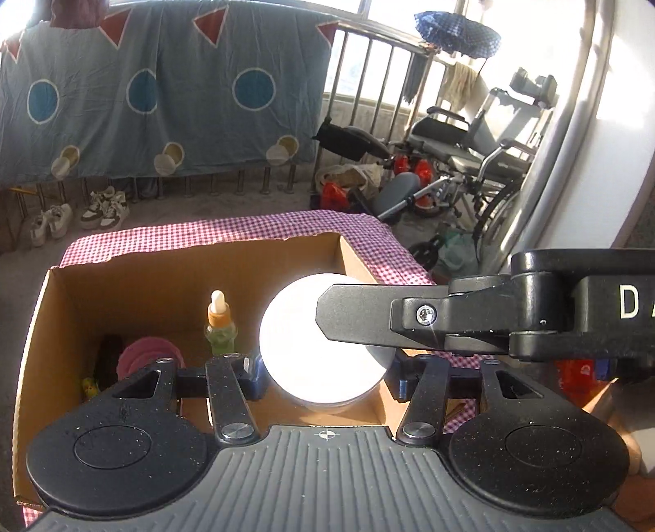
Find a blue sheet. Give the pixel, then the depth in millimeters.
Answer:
[164, 94], 1043 millimeters

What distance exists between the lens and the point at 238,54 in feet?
3.508

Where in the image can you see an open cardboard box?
[37, 327]

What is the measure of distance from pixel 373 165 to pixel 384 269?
127.0 centimetres

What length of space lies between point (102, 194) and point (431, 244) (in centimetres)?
150.1

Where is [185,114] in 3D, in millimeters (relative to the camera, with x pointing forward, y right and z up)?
(1148, -645, 700)

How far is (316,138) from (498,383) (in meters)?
1.186

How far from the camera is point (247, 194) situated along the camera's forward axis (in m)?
1.568

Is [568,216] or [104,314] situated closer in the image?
[104,314]

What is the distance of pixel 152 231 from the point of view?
0.439 m

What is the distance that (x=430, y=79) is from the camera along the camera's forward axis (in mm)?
1522

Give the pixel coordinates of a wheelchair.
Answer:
(479, 156)

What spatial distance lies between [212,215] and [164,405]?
55.41 inches

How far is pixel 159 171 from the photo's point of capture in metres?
1.257

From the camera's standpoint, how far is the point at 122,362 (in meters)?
0.230

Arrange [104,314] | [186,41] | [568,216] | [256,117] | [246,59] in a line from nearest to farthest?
[104,314], [568,216], [186,41], [246,59], [256,117]

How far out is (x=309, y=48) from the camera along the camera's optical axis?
3.838 ft

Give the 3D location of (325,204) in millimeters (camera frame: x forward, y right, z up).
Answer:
(1388, -17, 298)

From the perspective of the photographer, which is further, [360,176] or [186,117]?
[360,176]

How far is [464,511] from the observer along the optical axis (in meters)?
0.036
